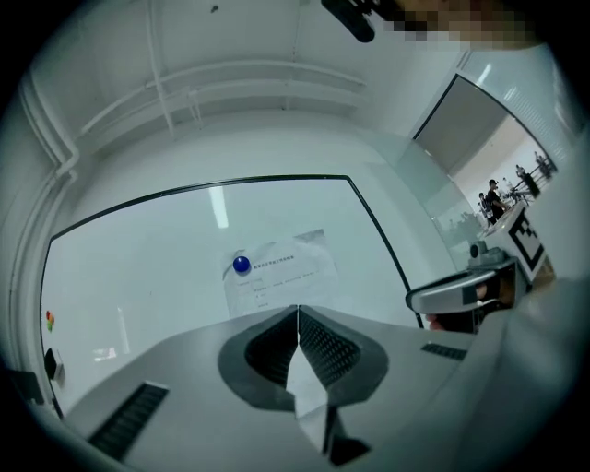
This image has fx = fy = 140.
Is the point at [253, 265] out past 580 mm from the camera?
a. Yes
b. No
b
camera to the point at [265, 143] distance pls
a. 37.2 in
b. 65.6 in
a
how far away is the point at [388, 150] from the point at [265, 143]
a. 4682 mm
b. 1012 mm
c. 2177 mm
b
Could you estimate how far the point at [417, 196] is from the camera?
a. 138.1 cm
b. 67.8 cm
b
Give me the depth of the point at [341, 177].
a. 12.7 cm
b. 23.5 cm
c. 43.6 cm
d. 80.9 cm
c
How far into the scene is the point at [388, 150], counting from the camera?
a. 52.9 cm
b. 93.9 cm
b
